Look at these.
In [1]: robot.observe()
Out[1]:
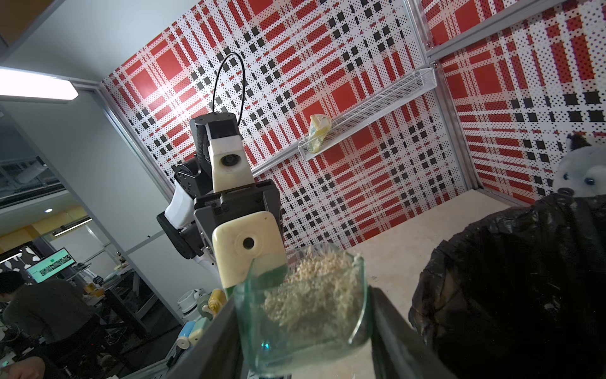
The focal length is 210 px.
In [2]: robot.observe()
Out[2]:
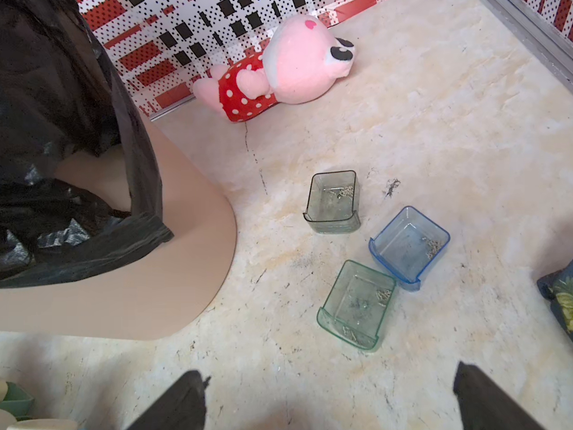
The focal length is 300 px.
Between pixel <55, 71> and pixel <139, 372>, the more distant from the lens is pixel <139, 372>.
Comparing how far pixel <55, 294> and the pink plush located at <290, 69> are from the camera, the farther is the pink plush located at <290, 69>.
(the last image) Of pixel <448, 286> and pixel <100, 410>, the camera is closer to pixel <448, 286>.
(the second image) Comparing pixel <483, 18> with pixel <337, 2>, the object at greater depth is pixel <337, 2>.
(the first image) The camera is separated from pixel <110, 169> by thirty-two inches.
